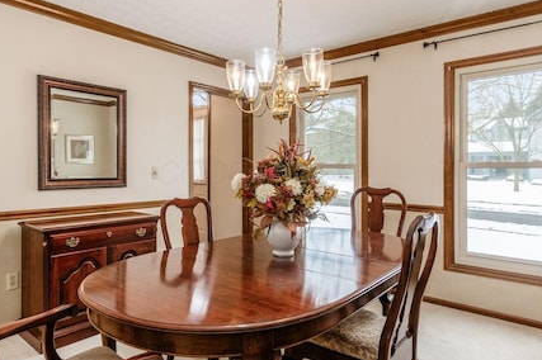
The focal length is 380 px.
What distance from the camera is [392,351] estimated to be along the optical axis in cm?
171

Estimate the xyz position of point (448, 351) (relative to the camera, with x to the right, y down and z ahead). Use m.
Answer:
(1.20, 1.17, 2.73)

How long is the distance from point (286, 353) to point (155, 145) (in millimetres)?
2621

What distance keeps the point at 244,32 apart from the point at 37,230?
8.17 ft

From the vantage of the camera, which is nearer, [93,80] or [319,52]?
[319,52]

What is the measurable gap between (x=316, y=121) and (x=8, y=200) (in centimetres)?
324

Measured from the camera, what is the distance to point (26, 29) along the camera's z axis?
9.02 feet

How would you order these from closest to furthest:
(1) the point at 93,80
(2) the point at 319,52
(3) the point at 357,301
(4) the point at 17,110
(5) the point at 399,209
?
(3) the point at 357,301 < (2) the point at 319,52 < (4) the point at 17,110 < (1) the point at 93,80 < (5) the point at 399,209

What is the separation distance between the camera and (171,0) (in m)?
2.87

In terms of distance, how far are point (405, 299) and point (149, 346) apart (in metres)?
1.03

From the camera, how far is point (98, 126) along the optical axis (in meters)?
3.27

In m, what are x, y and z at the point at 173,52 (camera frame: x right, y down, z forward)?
(-1.04, -1.35, 3.92)

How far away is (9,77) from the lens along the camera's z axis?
8.78 ft

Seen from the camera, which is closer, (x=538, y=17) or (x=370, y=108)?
(x=538, y=17)

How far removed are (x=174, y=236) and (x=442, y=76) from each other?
303 centimetres

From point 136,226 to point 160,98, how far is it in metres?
1.47

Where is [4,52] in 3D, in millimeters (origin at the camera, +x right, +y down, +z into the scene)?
(-1983, -950, 2641)

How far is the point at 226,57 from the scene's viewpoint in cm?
442

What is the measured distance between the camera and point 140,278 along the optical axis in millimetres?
1651

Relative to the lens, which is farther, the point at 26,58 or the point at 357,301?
the point at 26,58

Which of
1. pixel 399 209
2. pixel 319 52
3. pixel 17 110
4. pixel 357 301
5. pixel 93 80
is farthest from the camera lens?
pixel 399 209

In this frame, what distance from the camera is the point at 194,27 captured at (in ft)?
11.3

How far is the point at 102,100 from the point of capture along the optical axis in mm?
3279
